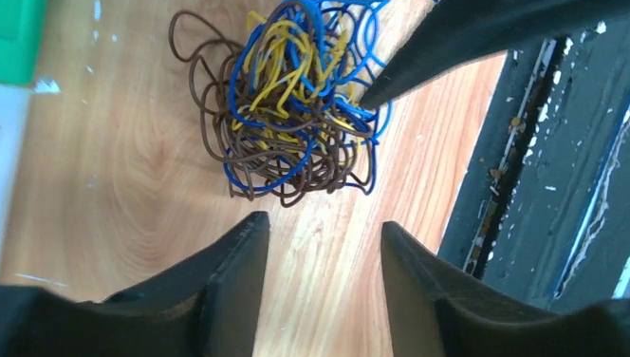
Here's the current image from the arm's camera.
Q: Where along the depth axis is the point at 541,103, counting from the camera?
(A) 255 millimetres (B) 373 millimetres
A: (A) 255 millimetres
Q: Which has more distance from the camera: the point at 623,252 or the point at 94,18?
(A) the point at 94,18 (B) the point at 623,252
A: (B) the point at 623,252
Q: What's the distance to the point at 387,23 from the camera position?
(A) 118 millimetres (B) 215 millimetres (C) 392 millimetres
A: (B) 215 millimetres
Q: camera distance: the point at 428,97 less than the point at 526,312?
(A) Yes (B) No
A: (B) No
